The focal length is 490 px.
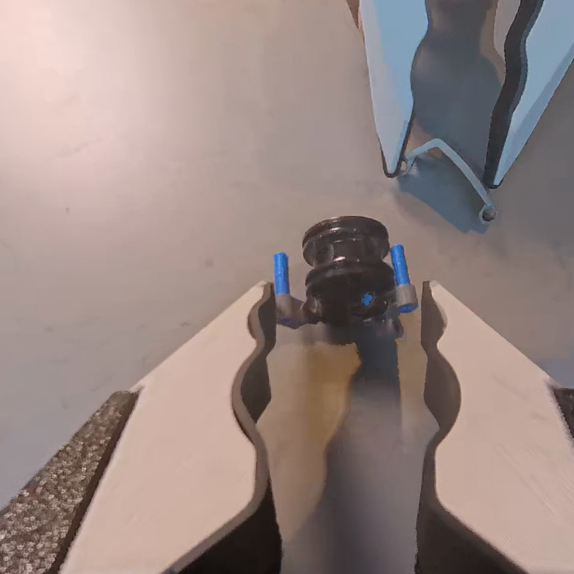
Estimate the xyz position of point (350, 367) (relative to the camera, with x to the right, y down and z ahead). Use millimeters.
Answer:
(24, 30, 169)

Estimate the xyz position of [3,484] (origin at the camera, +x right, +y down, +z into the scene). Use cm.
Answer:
(-8.1, 6.0, 15.2)

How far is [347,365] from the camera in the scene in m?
0.169

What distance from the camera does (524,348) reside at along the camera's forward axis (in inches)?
6.83

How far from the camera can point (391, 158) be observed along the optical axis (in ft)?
0.616

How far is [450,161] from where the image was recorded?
0.208 m

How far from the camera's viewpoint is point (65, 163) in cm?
20.0

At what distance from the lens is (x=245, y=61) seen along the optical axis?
0.225 meters

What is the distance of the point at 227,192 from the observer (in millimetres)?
197

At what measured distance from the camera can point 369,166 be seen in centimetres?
20.6

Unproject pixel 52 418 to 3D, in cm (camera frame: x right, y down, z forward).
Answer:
(-7.0, 4.2, 16.0)

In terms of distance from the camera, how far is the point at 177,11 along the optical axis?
0.768ft
